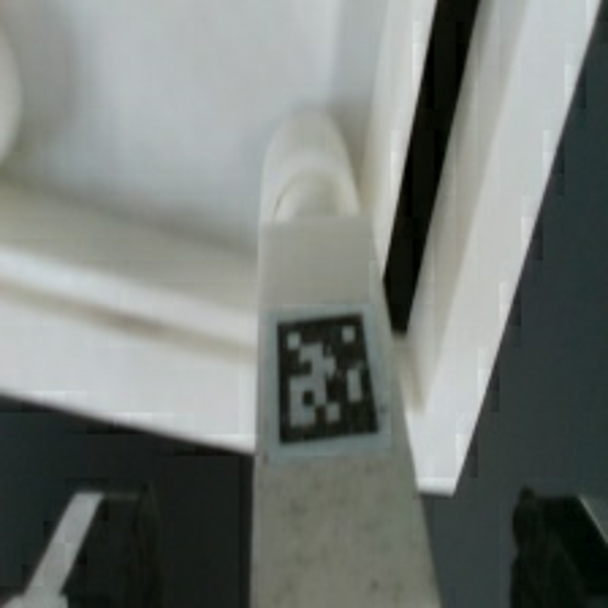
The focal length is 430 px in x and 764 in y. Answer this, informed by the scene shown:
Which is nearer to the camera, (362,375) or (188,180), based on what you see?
(362,375)

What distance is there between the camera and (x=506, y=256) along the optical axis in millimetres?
139

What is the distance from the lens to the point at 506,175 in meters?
0.130

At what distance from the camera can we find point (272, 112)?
0.479 feet

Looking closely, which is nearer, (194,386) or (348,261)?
(348,261)

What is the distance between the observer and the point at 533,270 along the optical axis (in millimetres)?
175

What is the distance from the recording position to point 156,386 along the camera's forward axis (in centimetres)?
14.8

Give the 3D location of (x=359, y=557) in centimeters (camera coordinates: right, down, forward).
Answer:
(0.9, 2.4, 7.1)

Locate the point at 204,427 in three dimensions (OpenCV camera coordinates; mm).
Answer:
(-37, 26, 155)

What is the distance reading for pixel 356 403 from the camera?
3.37 inches

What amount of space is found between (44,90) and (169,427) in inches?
2.95

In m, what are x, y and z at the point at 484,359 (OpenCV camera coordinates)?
(0.062, 0.012, 0.151)

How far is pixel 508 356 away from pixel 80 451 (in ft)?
0.629

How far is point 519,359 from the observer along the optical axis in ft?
0.619

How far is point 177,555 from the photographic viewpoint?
0.714 feet

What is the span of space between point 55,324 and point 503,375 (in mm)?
176

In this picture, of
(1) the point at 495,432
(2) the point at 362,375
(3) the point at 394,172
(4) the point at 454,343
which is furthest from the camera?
(1) the point at 495,432

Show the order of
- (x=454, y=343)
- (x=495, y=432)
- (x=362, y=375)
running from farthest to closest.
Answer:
(x=495, y=432), (x=454, y=343), (x=362, y=375)

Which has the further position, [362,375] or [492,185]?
[492,185]

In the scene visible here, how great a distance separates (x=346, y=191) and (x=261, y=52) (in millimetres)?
39

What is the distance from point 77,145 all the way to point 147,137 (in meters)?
0.024

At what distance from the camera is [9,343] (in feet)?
0.460

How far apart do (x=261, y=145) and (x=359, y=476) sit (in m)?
0.089
